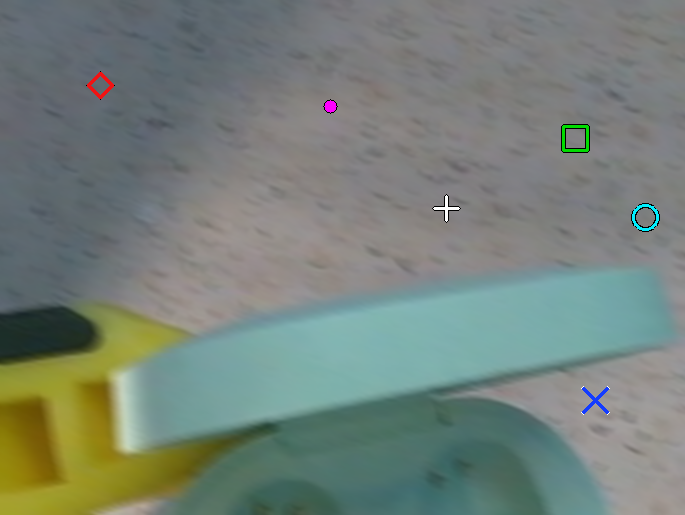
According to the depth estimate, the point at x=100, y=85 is 345 mm from the camera.
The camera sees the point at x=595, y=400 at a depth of 303 mm.
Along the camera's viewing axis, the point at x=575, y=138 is 323 mm out.
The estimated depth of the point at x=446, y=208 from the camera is 322 mm.
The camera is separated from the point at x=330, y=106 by 334 mm.
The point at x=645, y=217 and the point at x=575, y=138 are 36 mm apart.
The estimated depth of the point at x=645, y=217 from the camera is 314 mm.
